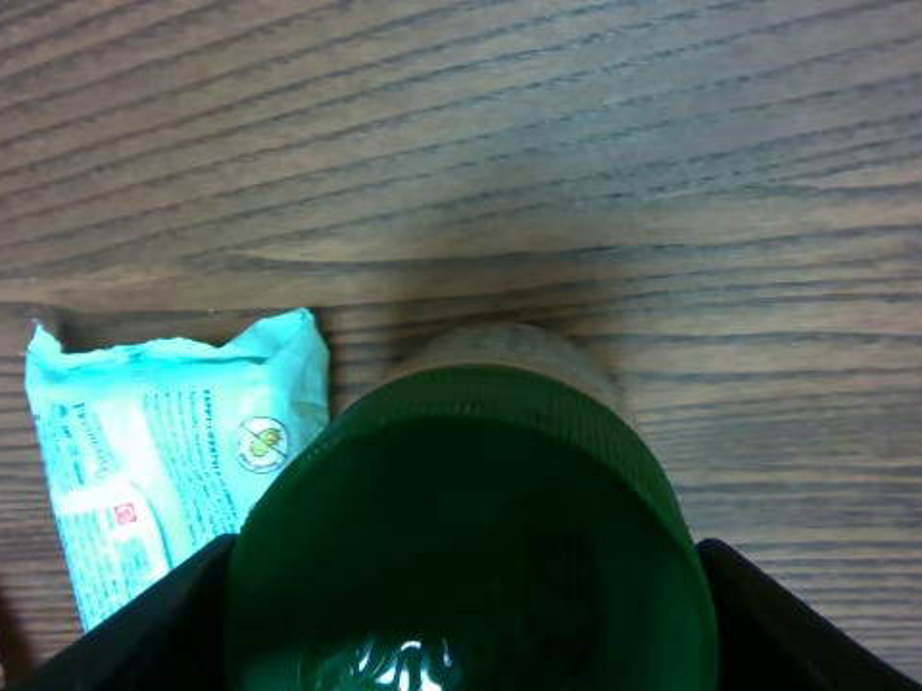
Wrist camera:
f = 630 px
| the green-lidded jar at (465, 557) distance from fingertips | 1.9 centimeters |
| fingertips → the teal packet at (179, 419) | 8.6 centimeters |
